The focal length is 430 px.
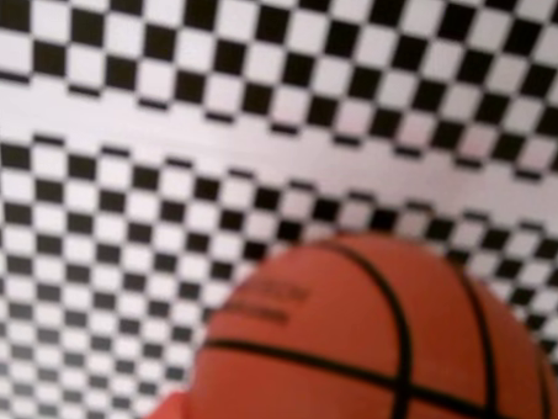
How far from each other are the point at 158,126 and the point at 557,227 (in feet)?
0.304

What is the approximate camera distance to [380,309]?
0.234ft

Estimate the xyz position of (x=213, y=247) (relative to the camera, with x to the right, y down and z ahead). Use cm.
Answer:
(-1.5, 0.9, 9.9)

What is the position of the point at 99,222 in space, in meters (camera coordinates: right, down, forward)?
(-0.040, 0.003, 0.093)

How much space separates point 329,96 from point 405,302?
0.135 feet

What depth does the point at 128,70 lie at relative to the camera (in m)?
0.079

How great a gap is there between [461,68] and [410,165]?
0.021 meters

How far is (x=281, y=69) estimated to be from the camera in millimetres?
82

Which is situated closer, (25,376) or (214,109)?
(214,109)

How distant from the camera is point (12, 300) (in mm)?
100

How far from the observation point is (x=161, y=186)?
90 mm

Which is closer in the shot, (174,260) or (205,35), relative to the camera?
(205,35)

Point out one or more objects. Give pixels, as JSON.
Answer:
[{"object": "basketball", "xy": [377, 372]}]

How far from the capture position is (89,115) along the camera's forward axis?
0.082m

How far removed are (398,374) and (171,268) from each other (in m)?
0.056

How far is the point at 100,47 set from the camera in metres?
0.077

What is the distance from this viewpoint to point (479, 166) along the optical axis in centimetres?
9.5
